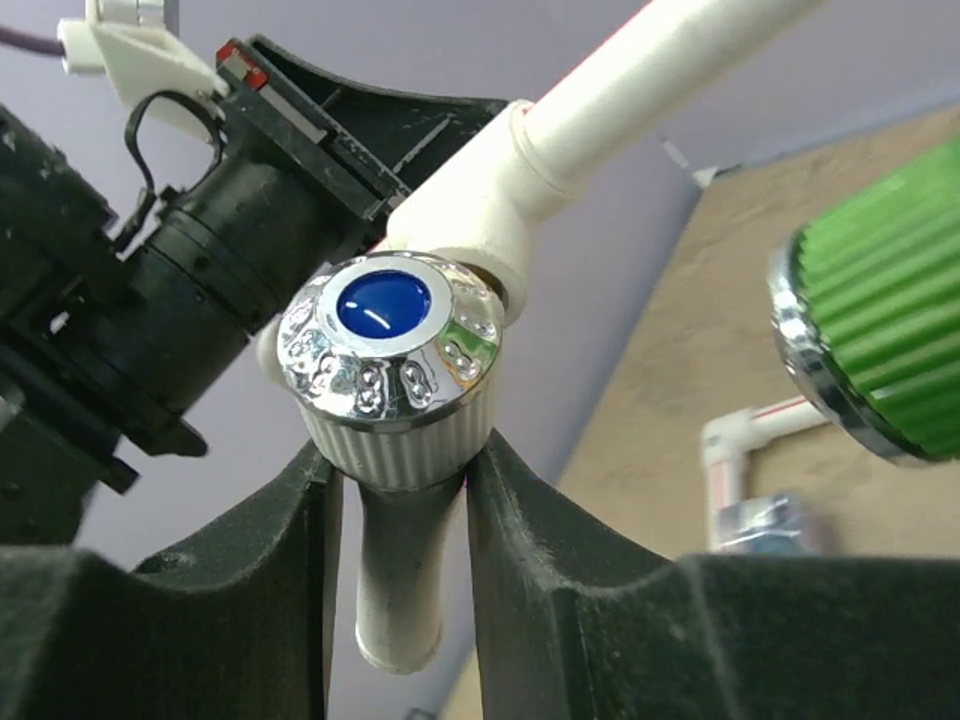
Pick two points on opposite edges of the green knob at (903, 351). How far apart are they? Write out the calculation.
Real span ~ 3.6 cm
Edges: (903, 168), (903, 462)
Apparent span = 462 - 168 = 294 px
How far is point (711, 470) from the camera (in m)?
0.526
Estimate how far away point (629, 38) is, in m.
0.159
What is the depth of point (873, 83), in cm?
62.0
